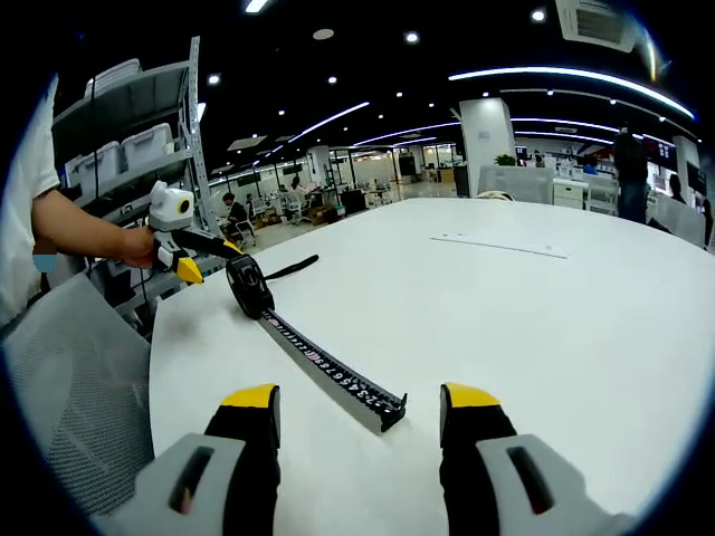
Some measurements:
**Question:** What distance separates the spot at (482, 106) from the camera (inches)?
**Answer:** 146.3 in.

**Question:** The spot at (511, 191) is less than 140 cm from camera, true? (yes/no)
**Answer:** Yes.

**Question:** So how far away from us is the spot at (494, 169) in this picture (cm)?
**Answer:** 103.5 cm.

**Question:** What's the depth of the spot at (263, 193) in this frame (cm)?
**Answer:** 552.3 cm.

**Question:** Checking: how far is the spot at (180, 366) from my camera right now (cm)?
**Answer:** 22.4 cm.

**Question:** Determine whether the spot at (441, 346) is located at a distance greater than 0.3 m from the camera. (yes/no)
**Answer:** No.

